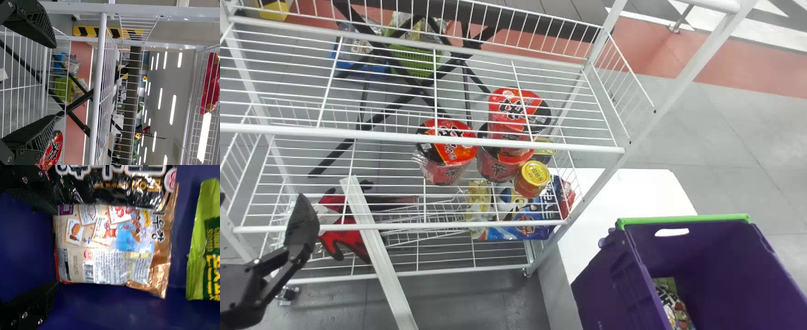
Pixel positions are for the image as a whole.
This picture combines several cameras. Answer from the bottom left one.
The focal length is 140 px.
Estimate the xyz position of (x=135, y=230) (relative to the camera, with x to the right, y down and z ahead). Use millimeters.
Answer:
(35, -24, 196)

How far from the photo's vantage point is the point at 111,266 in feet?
0.689

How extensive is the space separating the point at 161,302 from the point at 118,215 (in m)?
0.148

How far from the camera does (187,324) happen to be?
0.166 m

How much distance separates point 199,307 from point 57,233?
0.829ft

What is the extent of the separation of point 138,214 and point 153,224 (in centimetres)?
2.6

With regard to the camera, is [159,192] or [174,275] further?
[174,275]

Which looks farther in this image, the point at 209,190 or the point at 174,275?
the point at 174,275

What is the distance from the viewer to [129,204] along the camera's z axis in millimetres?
179

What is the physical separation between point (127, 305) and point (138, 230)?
0.372ft

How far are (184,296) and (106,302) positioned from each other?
0.414 feet

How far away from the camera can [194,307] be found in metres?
0.191

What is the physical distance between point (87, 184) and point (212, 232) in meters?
0.168

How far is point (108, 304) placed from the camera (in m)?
0.206

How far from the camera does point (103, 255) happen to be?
0.210 m

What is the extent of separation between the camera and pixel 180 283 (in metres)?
0.234

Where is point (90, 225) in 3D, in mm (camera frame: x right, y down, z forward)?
(-34, -34, 215)

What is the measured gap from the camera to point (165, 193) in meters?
0.166

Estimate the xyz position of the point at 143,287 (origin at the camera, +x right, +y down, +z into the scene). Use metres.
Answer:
(0.050, 0.066, 0.218)

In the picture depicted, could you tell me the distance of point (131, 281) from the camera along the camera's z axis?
0.719 feet
